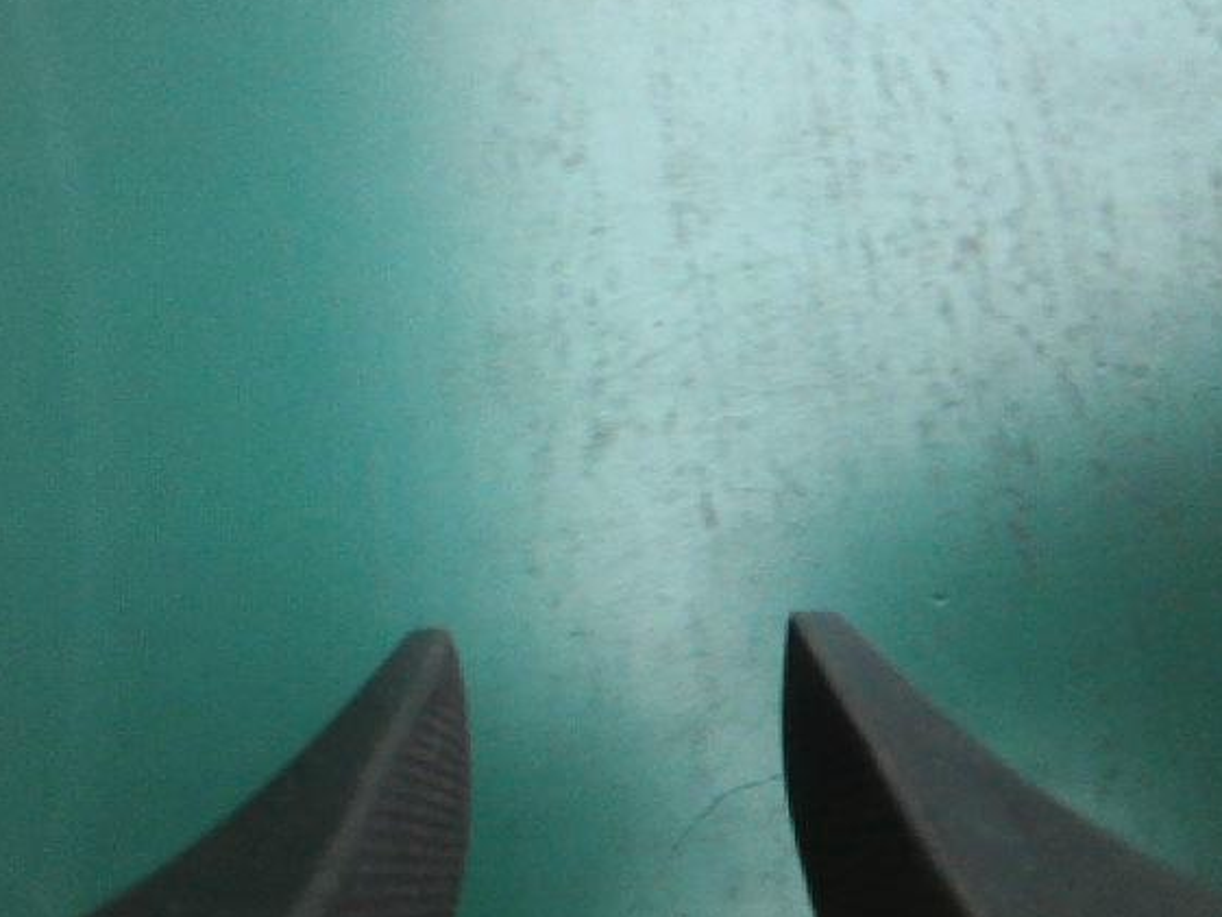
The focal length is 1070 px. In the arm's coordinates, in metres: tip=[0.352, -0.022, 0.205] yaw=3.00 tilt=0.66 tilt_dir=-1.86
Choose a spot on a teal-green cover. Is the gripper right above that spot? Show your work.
Teal-green cover: pixel (793, 275)
Where the gripper would land: (558, 720)
Gap right in the picture ≈ 0.065 m
Gap up in the picture ≈ 0.113 m
Picture right, in the arm's axes = (cos(yaw), sin(yaw)) = (cos(3.00), sin(3.00)) = (-0.990, 0.141)
Picture up, in the arm's axes = (-sin(yaw), cos(yaw)) = (-0.141, -0.990)
Move = gap right * picture right + gap up * picture up = 0.065 * (-0.990, 0.141) + 0.113 * (-0.141, -0.990) = (-0.080, -0.103) m
Goal = tip + move = (0.352, -0.022) + (-0.080, -0.103) = (0.272, -0.125) m
Distance to move = sqrt((-0.080)^2 + (-0.103)^2) = 0.130 m
Lined up (within 0.02 m)? 0.130 >= 0.02, so no
